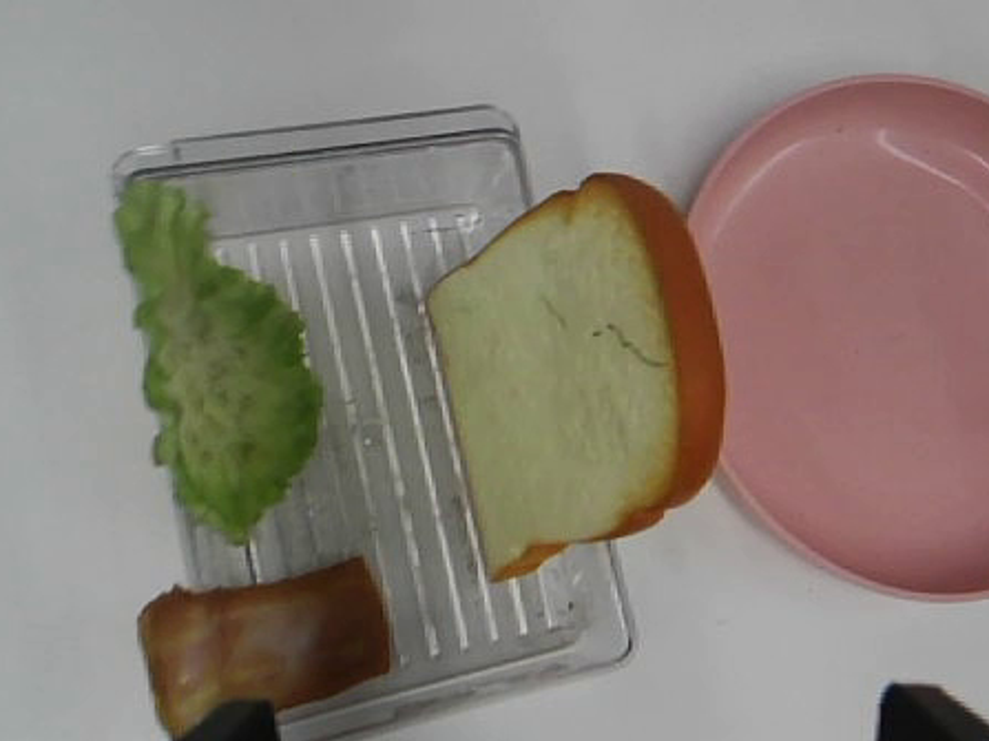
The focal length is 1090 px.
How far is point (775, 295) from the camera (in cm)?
44.0
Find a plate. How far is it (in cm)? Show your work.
Location: (925, 277)
Edges: (898, 77), (967, 596)
Apparent size = sqrt((967 - 898)^2 + (596 - 77)^2) = 524 px
Real size: about 20.8 cm
Depth = focal length * real size / apparent size = 1090 * 20.8 / 524 = 43.3 cm
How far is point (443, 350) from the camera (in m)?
0.397
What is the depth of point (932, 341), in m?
0.454
